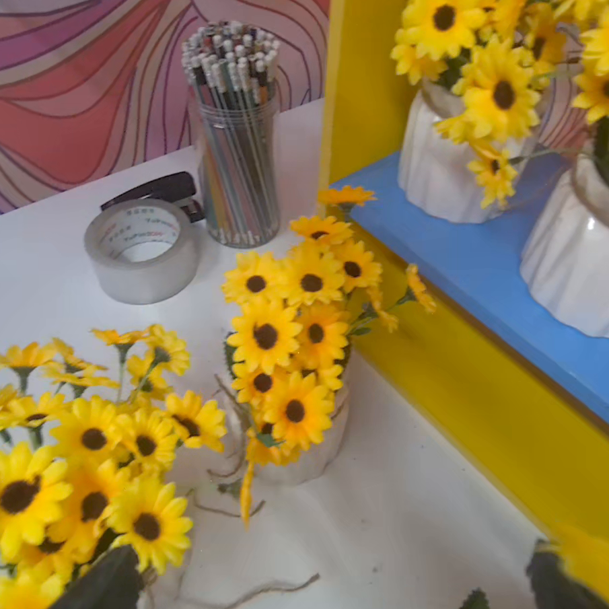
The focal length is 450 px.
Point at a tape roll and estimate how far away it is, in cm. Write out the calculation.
Pixel: (139, 240)
Opposite edges: (124, 203), (164, 299)
Size in the image = √((164 − 124)² + (299 − 203)²) = 104 px
Actual size ≈ 10.5 cm
Distance from the camera = focal length × actual size ÷ size in the image = 450 × 10.5 ÷ 104 = 45.4 cm
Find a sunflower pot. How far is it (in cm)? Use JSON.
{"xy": [435, 179], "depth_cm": 31.7}
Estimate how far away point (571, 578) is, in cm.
7.8
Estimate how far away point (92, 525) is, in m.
0.199
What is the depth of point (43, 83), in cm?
49.6
